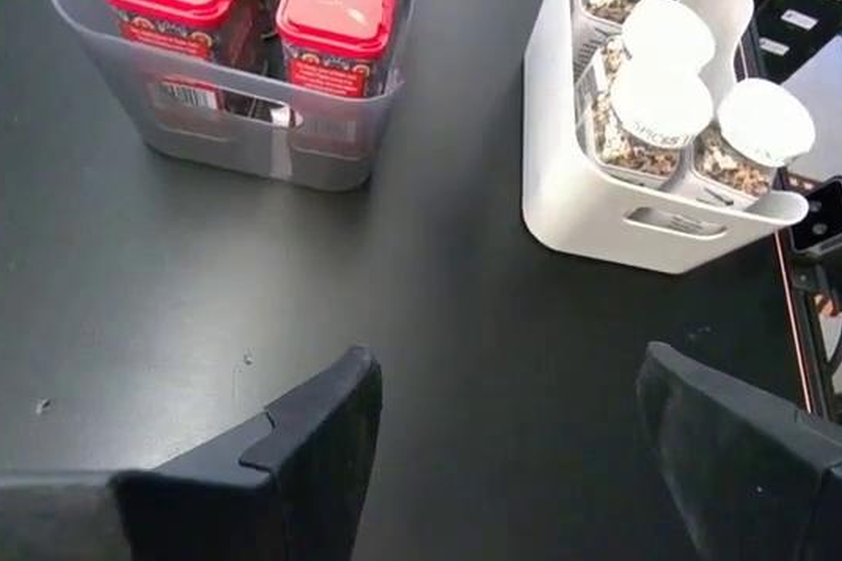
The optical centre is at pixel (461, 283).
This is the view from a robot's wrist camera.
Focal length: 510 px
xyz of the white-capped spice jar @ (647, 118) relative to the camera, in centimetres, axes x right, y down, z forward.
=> 8.2, -7.3, 22.3
